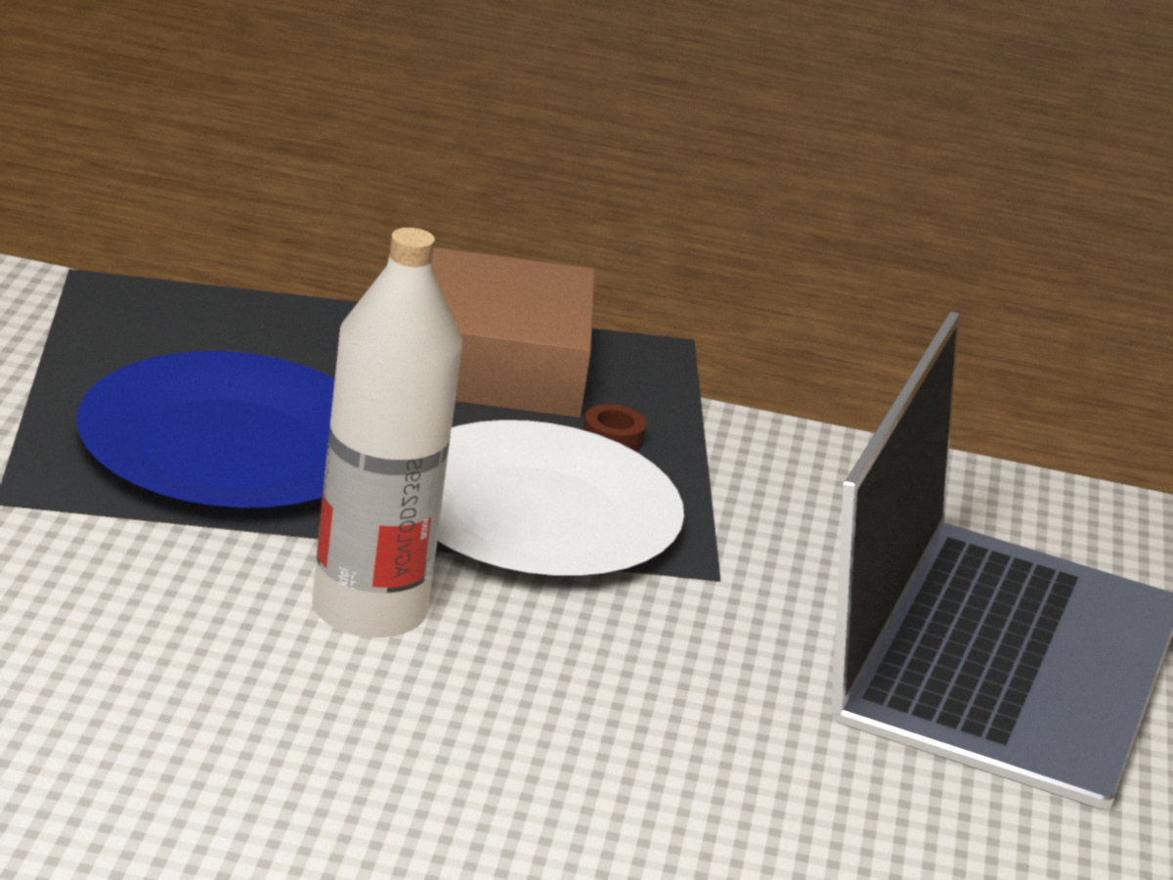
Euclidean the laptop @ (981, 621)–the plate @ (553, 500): 0.36 m
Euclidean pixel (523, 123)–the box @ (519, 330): 2.33 m
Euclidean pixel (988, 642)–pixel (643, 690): 0.29 m
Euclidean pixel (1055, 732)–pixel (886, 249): 2.42 m
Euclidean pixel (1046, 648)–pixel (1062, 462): 1.77 m
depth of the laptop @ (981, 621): 2.18 m
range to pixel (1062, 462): 3.89 m
